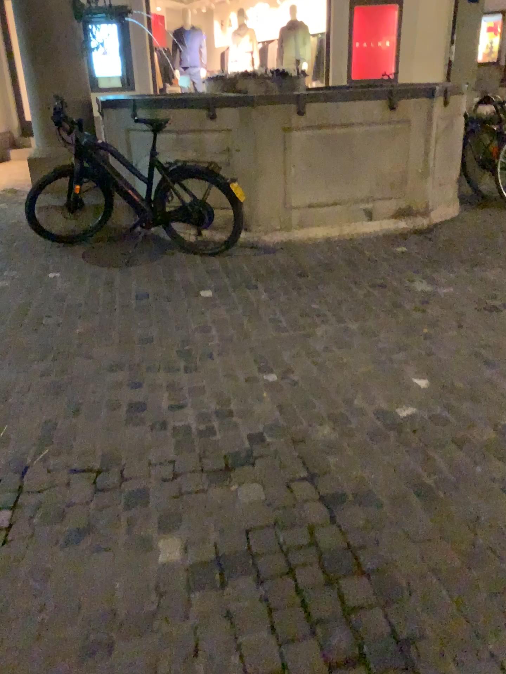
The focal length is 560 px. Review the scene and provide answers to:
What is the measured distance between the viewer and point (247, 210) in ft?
14.1

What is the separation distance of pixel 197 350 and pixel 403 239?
7.83 ft

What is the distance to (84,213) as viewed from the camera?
4.70 meters

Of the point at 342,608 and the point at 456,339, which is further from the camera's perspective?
the point at 456,339

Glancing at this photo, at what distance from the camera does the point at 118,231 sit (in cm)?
470

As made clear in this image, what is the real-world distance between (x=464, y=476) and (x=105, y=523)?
3.98 feet

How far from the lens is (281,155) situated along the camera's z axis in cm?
418

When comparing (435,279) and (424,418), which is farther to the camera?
(435,279)

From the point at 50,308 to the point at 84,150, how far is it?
1.33m

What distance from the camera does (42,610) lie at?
4.85ft

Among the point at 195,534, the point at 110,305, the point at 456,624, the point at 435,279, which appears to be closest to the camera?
the point at 456,624

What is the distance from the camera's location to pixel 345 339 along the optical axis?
299 centimetres

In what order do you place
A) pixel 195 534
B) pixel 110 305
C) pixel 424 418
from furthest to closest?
pixel 110 305 → pixel 424 418 → pixel 195 534

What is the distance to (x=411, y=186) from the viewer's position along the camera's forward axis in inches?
179

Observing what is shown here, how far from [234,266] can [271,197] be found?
0.66m

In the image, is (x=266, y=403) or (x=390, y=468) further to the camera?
(x=266, y=403)

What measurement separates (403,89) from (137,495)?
371 centimetres

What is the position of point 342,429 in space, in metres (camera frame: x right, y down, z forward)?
(0.36, 0.40, 2.23)

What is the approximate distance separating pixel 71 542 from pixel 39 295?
2285 millimetres

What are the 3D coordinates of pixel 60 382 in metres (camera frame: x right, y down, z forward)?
(-0.90, 0.25, 2.65)

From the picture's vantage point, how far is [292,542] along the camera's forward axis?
65.4 inches

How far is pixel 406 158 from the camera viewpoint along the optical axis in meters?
4.46

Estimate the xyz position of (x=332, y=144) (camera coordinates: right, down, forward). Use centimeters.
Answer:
(61, -141, 425)
